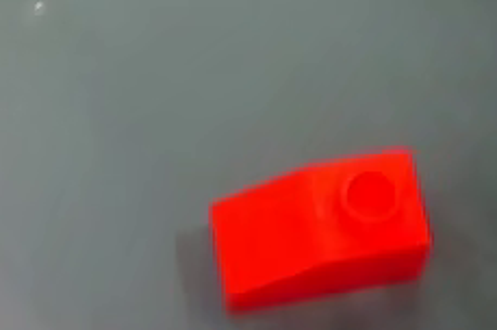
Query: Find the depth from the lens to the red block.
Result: 0.193 metres from the camera.
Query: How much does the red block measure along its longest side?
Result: I'd put the red block at 0.033 metres.
